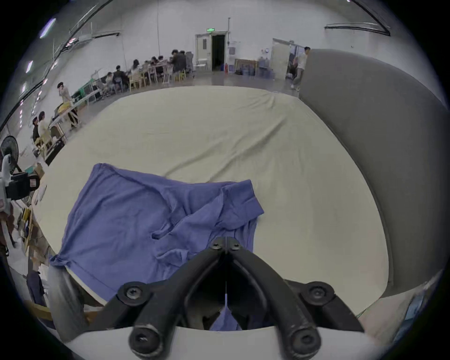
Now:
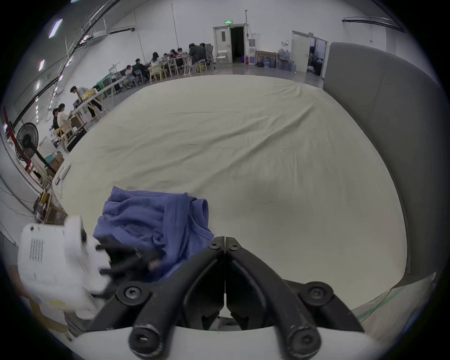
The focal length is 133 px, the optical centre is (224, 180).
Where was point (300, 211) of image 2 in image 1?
[257, 247]
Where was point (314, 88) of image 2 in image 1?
[290, 97]
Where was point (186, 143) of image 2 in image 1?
[145, 170]
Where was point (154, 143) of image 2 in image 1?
[116, 169]
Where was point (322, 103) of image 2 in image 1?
[297, 113]
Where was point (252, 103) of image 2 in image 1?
[219, 119]
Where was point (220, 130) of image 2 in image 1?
[180, 154]
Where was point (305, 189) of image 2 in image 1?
[266, 222]
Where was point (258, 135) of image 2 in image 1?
[219, 159]
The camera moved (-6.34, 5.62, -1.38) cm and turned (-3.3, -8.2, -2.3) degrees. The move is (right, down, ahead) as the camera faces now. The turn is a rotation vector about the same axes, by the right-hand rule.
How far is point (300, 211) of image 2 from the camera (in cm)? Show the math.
Same point in image 1: (257, 247)
Lens distortion: too large to triangulate
Depth by eye ≈ 24.3 cm
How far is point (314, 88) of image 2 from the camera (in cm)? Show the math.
Same point in image 1: (290, 97)
Lens distortion: too large to triangulate
Depth by eye ≈ 79.0 cm
